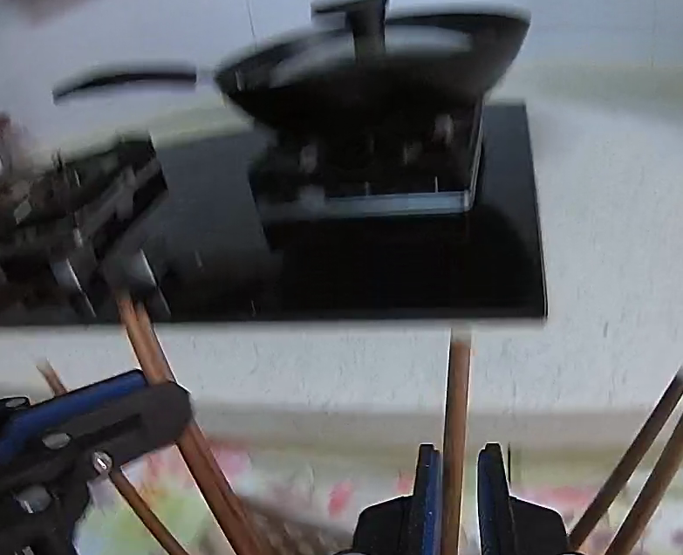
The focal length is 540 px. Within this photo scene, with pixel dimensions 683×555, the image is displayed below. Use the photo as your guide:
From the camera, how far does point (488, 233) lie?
0.431m

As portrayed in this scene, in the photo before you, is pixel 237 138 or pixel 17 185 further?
pixel 17 185

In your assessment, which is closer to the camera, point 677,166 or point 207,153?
point 677,166

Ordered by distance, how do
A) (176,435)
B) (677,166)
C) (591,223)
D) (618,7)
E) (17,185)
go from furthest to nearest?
(17,185) → (618,7) → (677,166) → (591,223) → (176,435)

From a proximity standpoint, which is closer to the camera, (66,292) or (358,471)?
(358,471)

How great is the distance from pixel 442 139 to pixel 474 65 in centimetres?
8.0

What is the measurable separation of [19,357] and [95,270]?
12.1 centimetres

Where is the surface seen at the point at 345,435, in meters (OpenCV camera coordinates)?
(0.001, 0.100, 0.334)

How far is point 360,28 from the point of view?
47.7 cm

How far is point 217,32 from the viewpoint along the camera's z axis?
0.812 m

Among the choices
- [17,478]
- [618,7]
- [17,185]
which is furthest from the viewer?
[17,185]

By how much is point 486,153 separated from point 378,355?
314 millimetres

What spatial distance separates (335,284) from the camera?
42.1 cm

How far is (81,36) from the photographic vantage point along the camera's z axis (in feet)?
2.825

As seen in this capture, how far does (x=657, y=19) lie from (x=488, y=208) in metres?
0.476

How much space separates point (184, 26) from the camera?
81.6 cm

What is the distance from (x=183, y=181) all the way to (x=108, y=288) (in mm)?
231

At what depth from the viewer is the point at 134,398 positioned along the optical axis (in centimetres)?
14.4

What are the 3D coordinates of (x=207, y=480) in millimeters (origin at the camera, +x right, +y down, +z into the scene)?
(-58, 81, 207)

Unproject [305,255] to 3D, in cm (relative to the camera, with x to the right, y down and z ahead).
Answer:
(-3.1, -1.9, 46.5)

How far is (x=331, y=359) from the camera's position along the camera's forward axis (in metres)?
0.354

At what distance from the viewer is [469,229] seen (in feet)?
1.452

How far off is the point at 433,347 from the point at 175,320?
0.715 feet
